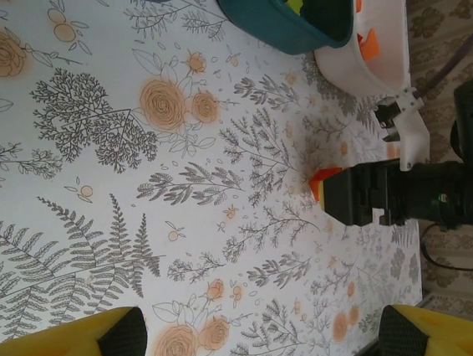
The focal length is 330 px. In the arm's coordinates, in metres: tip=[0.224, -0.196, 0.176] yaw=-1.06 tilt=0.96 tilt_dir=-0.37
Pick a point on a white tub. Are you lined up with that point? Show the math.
White tub: at (362, 68)
Going straight down, the gripper lands at: (70, 274)
Offset right in the picture ≈ 0.282 m
Offset up in the picture ≈ 0.215 m
Picture right, in the arm's axes = (cos(yaw), sin(yaw)) = (cos(-1.06), sin(-1.06)) = (0.489, -0.872)
Picture up, in the arm's axes = (-sin(yaw), cos(yaw)) = (0.872, 0.489)
Move = offset right * picture right + offset up * picture up = 0.282 * (0.489, -0.872) + 0.215 * (0.872, 0.489) = (0.325, -0.141) m
Target = tip + move = (0.224, -0.196) + (0.325, -0.141) = (0.549, -0.337) m
Length of the move = sqrt(0.325^2 + (-0.141)^2) = 0.354 m
Lined up (within 0.02 m)? 0.354 >= 0.02, so no
